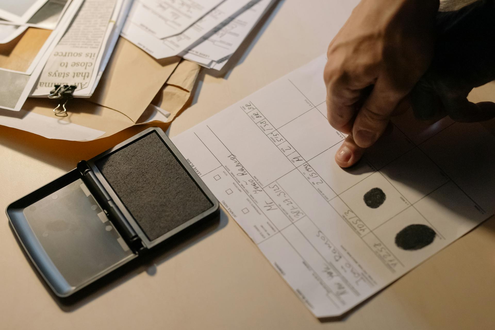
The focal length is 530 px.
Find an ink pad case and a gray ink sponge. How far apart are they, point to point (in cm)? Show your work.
Ink pad case: pixel (110, 211), depth ≈ 42.5 cm
Gray ink sponge: pixel (153, 185), depth ≈ 43.8 cm
Difference across the image ≈ 3.8 cm
Depth difference = 43.8 - 42.5 = 1.3 cm
Straight-line distance = sqrt(difference across the image^2 + depth difference^2) = sqrt(3.8^2 + 1.3^2) = 4.0 cm
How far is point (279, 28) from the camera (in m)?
0.557
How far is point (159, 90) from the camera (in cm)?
50.5
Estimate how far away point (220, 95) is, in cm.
50.9
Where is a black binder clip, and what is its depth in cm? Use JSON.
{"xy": [62, 97], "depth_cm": 49.6}
